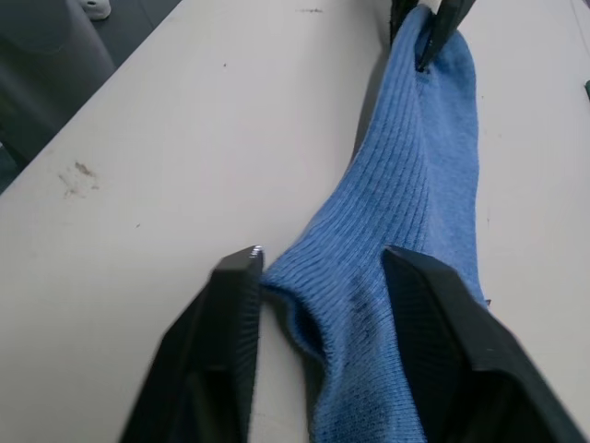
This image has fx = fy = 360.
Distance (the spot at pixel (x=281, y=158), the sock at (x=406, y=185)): 5 centimetres
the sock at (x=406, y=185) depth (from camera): 13 centimetres
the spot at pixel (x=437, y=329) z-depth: 7 centimetres
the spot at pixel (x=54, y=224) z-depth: 9 centimetres
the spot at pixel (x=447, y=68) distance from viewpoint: 20 centimetres
